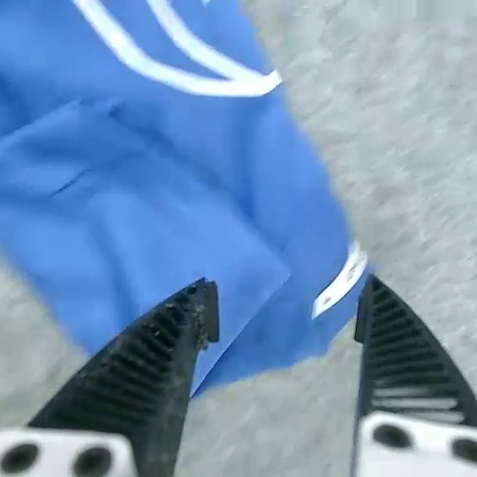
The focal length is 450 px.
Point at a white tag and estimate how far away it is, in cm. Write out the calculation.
Position in the image: (341, 282)
Edge pixels: (322, 312), (362, 250)
Apparent size = √((362 - 322)² + (312 - 250)²) = 74 px
Real size ≈ 3.7 cm
Distance from the camera = focal length × real size / apparent size = 450 × 3.7 / 74 = 22.5 cm
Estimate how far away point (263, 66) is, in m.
0.18
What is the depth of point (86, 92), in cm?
16.4
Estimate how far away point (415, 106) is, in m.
0.20
